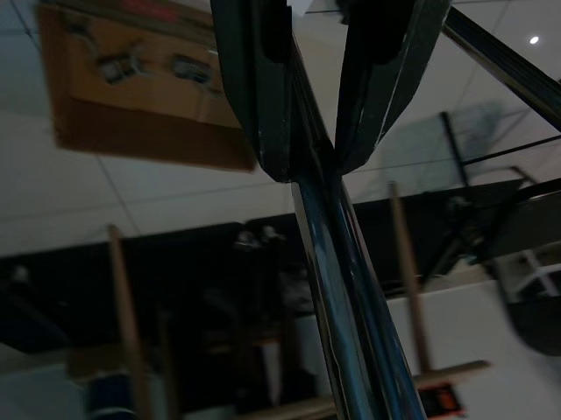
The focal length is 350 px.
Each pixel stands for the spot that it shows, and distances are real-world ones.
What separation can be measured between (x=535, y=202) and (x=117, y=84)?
103.7cm

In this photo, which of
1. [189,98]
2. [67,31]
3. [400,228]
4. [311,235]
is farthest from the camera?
[400,228]

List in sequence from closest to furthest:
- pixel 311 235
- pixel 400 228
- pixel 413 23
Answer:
pixel 413 23 → pixel 311 235 → pixel 400 228

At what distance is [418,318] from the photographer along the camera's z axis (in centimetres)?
100.1

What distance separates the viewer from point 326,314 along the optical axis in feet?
0.287

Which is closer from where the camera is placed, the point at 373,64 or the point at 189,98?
the point at 373,64

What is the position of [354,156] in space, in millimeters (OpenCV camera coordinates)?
(21, -17, 101)

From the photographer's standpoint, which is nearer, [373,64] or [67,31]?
[373,64]

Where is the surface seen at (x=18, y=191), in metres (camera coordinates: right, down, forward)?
(-0.680, -0.059, 0.895)

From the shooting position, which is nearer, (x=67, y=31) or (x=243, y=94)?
(x=243, y=94)

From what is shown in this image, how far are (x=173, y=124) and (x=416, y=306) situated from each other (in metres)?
0.835

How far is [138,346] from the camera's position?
0.927 meters

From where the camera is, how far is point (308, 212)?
0.309 ft

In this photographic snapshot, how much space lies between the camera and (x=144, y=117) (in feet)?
2.603

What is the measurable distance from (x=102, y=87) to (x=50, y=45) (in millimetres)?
201

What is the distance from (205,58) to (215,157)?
21.5 centimetres

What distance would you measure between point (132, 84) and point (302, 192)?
785 mm

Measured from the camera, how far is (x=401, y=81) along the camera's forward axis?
71mm

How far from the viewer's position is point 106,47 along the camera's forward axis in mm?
679

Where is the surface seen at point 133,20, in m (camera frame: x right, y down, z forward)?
(-0.230, -0.303, 0.540)

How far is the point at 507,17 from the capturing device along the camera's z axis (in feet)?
2.736

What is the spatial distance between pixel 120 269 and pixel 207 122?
1.628 feet

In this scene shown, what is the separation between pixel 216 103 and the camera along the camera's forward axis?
2.741 feet
